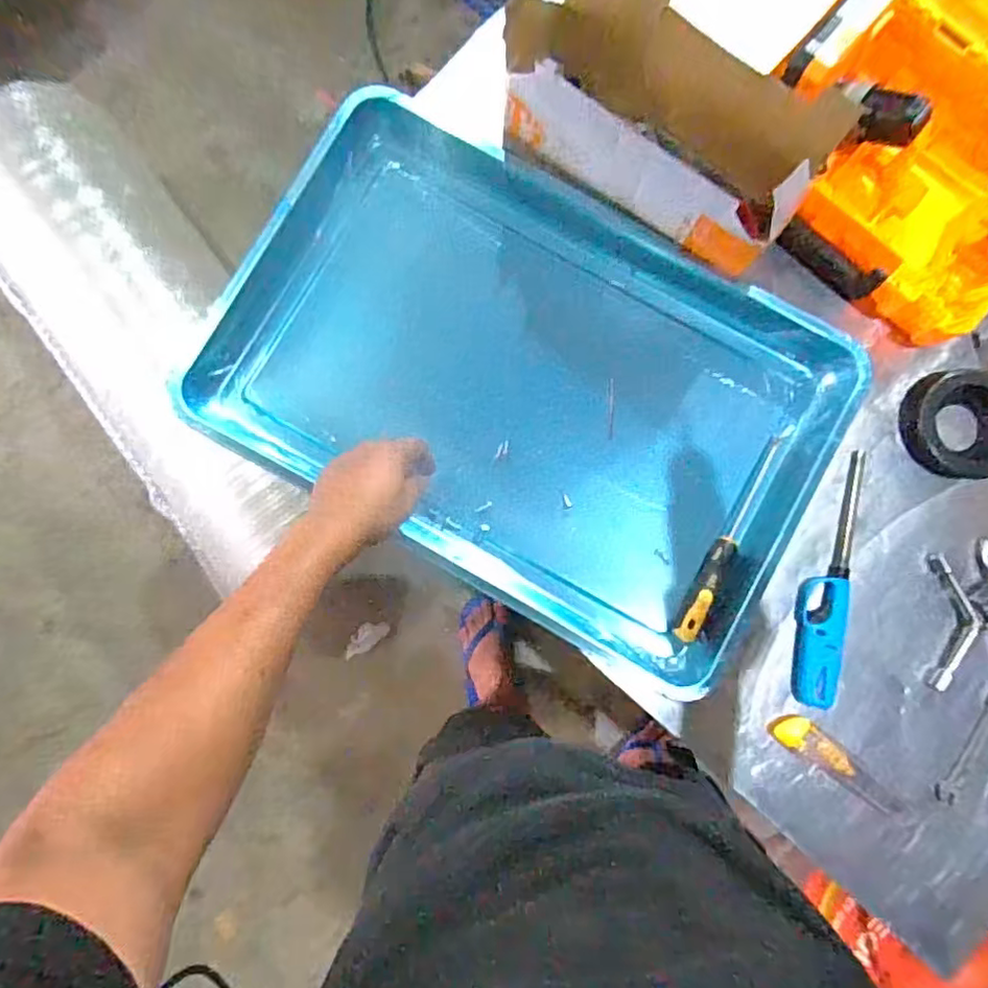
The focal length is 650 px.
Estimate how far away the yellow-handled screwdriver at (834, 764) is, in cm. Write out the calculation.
Opposite edges: (771, 720), (903, 808)
Actual span across the line of sight ≈ 15.7 cm
Apparent span = √((903 − 771)² + (808 − 720)²) = 159 px
Depth = focal length × actual span ÷ apparent span = 650 × 15.7 ÷ 159 = 64.2 cm
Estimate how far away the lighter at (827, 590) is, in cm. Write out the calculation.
Opposite edges: (852, 452), (824, 711)
Actual span across the line of sight ≈ 26.0 cm
Apparent span = √((852 − 824)² + (711 − 452)²) = 261 px
Depth = focal length × actual span ÷ apparent span = 650 × 26.0 ÷ 261 = 64.8 cm
